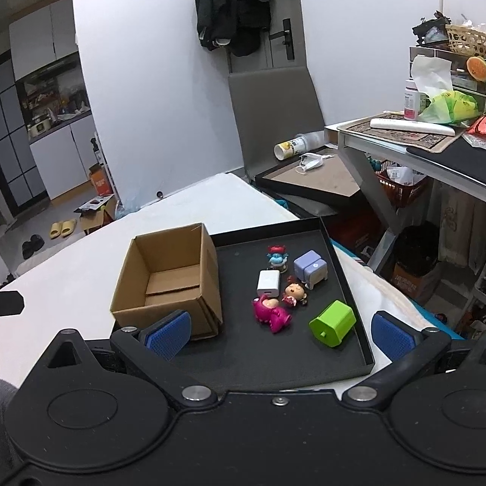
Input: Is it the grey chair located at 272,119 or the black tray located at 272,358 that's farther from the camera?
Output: That would be the grey chair.
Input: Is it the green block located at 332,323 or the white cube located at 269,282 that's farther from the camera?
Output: That would be the white cube.
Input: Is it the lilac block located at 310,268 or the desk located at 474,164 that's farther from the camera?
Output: That would be the lilac block.
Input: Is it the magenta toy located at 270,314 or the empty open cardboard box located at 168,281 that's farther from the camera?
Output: That would be the empty open cardboard box.
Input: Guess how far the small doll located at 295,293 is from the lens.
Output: Roughly 45 centimetres.
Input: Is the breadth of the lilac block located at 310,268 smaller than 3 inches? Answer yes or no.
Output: yes
